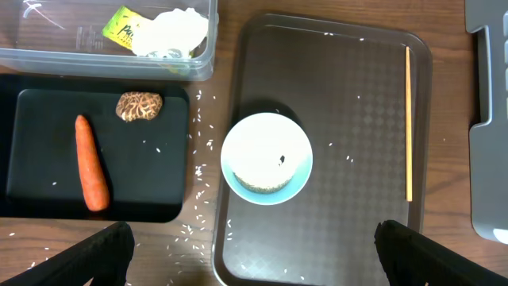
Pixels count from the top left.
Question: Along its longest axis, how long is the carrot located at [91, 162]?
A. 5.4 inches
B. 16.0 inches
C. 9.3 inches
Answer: A

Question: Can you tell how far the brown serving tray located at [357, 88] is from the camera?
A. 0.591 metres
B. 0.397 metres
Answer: B

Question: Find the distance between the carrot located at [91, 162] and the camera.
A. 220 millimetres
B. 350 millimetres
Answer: B

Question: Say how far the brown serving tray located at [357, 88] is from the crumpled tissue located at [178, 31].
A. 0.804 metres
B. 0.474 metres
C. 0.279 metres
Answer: C

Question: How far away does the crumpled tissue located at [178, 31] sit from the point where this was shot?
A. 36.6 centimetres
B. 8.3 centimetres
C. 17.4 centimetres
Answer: A

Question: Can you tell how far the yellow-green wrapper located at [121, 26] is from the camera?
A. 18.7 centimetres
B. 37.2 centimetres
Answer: B

